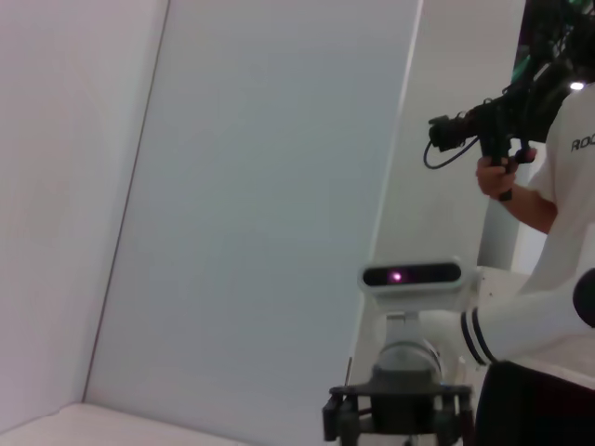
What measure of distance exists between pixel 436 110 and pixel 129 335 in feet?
4.735

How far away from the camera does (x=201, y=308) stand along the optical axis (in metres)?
0.871

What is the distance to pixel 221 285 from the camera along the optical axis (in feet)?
2.852

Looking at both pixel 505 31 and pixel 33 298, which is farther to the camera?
pixel 505 31

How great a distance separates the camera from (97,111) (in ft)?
2.497

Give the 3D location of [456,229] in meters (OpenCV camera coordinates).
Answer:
(0.567, 0.010, 1.948)

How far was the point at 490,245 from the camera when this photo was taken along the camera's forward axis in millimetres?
2365

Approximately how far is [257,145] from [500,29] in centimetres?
142.5

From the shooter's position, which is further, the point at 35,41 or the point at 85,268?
the point at 85,268

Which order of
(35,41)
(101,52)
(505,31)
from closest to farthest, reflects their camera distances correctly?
(35,41) < (101,52) < (505,31)

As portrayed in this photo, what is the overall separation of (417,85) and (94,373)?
4.948ft

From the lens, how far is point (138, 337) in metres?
0.878

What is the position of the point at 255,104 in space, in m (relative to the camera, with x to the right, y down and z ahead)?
(-0.057, -0.190, 0.885)

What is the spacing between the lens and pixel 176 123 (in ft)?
2.940

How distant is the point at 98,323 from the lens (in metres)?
0.879

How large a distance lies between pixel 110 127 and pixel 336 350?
0.460 metres

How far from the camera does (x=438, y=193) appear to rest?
6.429ft

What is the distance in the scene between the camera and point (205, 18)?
907 mm

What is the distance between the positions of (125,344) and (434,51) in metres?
1.547

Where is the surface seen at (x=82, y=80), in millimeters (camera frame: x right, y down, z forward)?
(-261, -182, 714)

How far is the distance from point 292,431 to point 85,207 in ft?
1.445

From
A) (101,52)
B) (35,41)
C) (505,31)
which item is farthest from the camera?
(505,31)

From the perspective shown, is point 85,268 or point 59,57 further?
point 85,268
